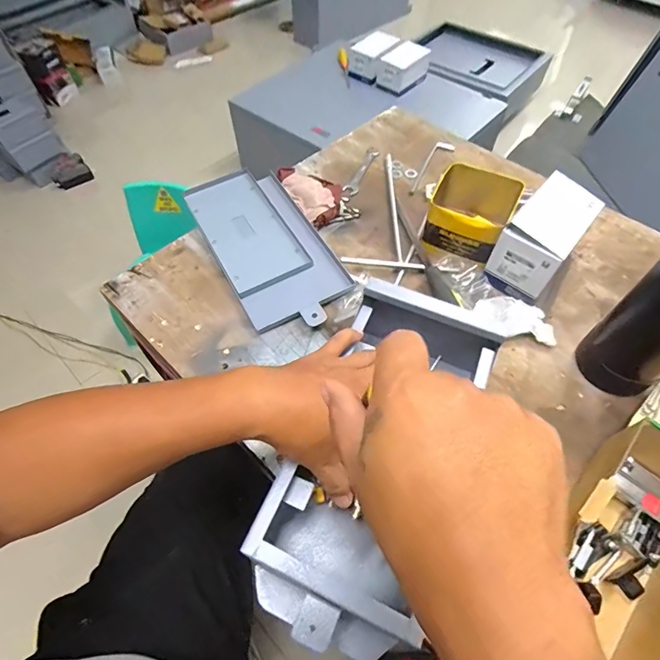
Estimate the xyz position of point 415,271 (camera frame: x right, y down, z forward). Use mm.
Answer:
(133, -91, 638)

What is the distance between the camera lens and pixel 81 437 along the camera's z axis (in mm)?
315

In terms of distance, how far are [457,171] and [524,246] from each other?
185 mm

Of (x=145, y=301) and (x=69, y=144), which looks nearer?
(x=145, y=301)

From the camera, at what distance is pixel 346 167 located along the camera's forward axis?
789mm

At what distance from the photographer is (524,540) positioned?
0.162m

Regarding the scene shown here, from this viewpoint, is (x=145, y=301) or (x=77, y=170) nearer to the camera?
(x=145, y=301)

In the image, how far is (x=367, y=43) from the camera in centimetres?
159.8

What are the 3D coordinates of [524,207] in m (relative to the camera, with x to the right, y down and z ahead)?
(0.255, -0.161, 0.540)

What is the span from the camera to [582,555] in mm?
397

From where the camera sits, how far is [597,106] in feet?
6.859

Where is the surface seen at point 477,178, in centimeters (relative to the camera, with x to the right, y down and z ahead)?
(23.5, -24.2, 65.8)

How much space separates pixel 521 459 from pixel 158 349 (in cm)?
49.6

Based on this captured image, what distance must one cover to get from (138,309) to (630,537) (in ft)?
2.109

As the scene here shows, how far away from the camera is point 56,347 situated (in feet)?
4.721

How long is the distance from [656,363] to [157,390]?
525 millimetres

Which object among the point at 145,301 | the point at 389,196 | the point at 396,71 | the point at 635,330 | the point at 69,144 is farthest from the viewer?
the point at 69,144

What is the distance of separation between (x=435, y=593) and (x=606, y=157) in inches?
87.67

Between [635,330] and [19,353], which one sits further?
[19,353]

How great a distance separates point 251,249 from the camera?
2.108 feet

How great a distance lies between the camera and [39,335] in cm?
141.0

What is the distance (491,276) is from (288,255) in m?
0.303

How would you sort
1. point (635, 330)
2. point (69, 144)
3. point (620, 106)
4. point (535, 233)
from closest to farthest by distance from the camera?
point (635, 330), point (535, 233), point (620, 106), point (69, 144)
